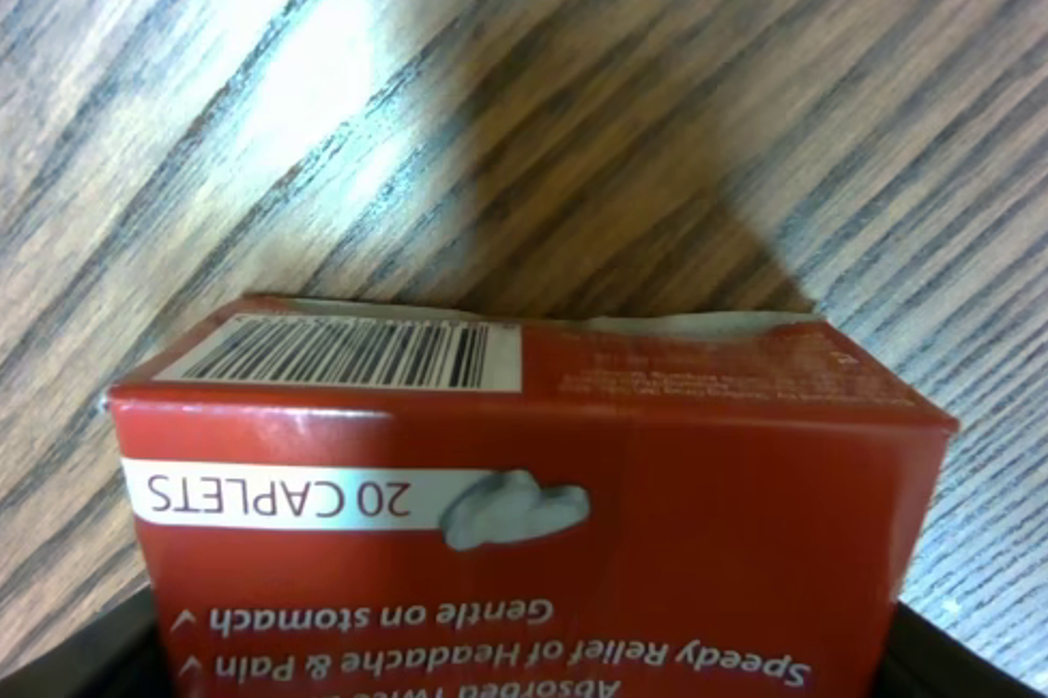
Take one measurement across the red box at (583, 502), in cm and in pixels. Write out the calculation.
Physical size ≈ 6.7 cm
Endpoints: (132, 495), (924, 508)
Size in pixels = √((924 − 132)² + (508 − 495)²) = 792 px
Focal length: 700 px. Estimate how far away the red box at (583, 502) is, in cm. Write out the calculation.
Depth = focal length × physical size / size in pixels = 700 × 6.7 / 792 = 5.9 cm
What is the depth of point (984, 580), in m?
0.098
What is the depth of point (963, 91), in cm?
7.5
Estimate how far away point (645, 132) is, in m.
0.077
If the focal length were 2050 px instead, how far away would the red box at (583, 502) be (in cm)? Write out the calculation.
Depth = focal length × physical size / size in pixels = 2050 × 6.7 / 792 = 17.3 cm
